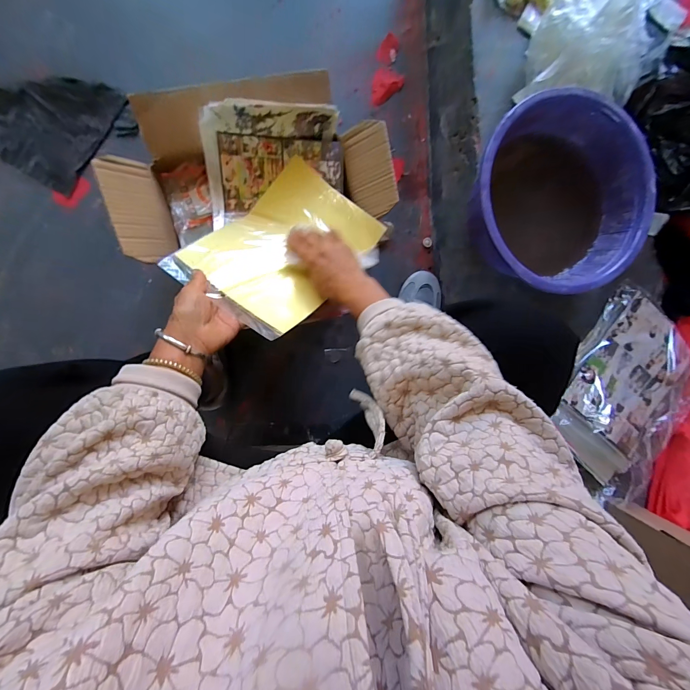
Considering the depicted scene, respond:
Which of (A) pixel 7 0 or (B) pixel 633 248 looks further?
(A) pixel 7 0

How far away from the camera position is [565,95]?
0.459 metres

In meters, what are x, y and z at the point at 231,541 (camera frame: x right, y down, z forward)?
(-0.065, 0.113, 0.186)

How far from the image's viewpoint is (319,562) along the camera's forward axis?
0.522ft

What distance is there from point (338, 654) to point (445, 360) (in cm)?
20.2

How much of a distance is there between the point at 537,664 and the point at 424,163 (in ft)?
2.664

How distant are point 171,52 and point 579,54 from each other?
2.424 ft

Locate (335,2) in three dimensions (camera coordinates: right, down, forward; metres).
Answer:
(-0.019, -0.706, 0.666)

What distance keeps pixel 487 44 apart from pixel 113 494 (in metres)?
0.815

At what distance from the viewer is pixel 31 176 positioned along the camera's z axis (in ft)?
1.993

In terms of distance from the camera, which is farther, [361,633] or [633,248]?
[633,248]

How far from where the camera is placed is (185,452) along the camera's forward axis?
0.280 meters

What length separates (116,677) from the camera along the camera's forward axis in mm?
119

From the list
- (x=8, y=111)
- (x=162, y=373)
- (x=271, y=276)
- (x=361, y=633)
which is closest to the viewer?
(x=361, y=633)

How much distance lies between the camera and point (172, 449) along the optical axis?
10.54 inches

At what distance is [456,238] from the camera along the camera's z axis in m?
0.645

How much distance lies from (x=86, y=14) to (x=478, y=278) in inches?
36.27

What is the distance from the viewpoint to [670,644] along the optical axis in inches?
4.65

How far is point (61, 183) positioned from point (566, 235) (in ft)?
3.133

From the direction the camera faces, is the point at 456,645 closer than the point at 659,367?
Yes

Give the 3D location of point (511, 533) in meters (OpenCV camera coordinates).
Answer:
(0.093, 0.106, 0.181)

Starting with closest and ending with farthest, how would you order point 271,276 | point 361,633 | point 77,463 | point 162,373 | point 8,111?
point 361,633 → point 77,463 → point 162,373 → point 271,276 → point 8,111

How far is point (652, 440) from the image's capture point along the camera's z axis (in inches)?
24.38
